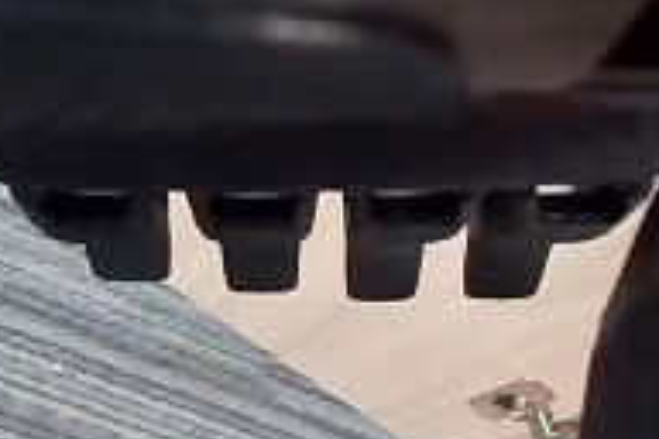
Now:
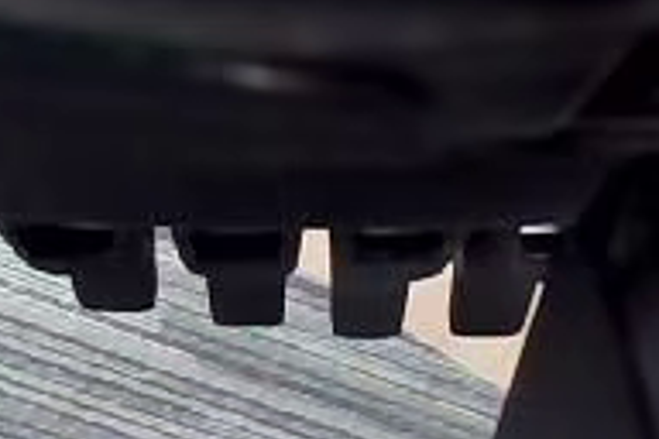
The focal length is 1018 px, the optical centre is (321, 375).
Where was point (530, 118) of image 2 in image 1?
on the gripper
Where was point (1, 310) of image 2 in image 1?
out of view
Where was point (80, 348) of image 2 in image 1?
out of view
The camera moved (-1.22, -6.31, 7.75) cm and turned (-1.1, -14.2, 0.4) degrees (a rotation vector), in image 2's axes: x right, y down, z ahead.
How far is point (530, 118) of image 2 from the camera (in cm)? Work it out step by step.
In image 1: it moves with the camera, so can't triangulate
Depth by eye ≈ 5.7 cm
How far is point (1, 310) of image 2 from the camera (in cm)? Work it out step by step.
In image 1: out of view, so can't triangulate
Depth by eye ≈ 53.6 cm
